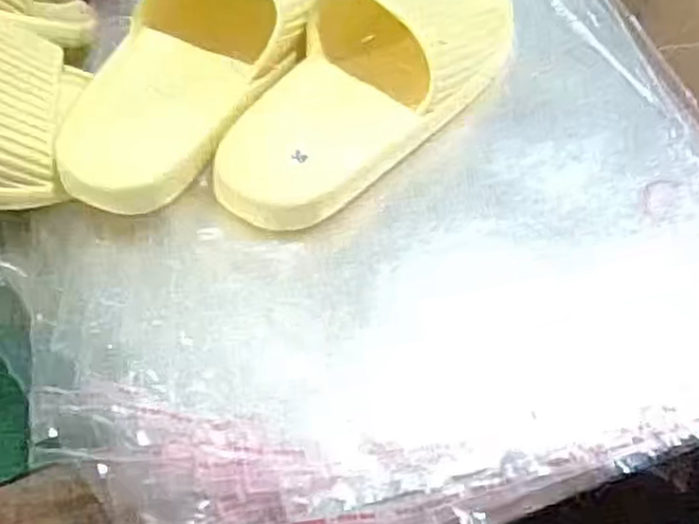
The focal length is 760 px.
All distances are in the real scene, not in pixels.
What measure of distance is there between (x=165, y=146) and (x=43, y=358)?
5.37 inches

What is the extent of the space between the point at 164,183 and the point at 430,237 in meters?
0.15

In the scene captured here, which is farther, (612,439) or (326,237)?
(326,237)

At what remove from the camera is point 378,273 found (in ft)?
1.36

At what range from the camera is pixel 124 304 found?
0.39 m

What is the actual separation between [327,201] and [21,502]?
0.22 metres

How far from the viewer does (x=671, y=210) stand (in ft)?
1.40

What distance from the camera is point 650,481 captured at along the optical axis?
1.562 feet

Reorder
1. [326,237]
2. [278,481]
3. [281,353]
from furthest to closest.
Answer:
1. [326,237]
2. [281,353]
3. [278,481]

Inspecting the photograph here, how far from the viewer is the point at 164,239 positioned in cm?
41.3

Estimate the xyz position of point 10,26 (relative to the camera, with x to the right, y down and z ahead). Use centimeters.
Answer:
(-18.9, -13.1, 42.2)

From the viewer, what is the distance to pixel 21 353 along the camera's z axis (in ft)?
1.22

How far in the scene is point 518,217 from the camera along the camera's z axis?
433mm

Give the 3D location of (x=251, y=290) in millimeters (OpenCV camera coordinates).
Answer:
(-52, 15, 402)

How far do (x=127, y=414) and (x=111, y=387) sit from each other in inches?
0.65

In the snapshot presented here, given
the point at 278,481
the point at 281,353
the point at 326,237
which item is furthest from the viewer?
the point at 326,237

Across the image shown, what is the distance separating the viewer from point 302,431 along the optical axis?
1.178ft

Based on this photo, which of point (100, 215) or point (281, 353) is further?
point (100, 215)

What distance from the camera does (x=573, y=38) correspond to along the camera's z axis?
489 millimetres

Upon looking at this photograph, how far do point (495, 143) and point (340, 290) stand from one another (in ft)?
0.45

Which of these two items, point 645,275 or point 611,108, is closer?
point 645,275

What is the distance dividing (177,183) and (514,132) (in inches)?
7.98

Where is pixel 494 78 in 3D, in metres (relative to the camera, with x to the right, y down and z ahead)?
(0.090, -0.114, 0.477)
